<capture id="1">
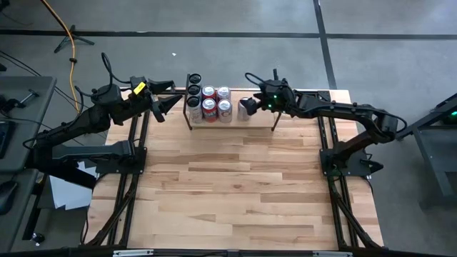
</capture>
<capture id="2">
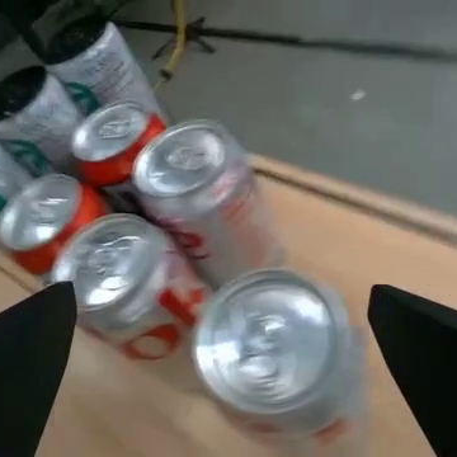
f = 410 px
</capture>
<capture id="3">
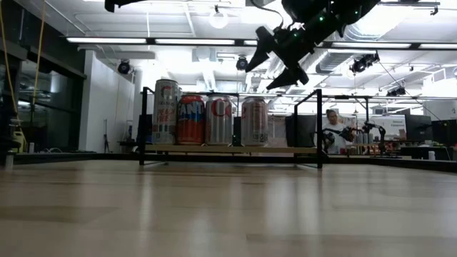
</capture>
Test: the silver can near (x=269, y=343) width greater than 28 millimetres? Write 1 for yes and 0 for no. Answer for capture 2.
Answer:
1
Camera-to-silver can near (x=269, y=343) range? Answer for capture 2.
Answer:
about 150 millimetres
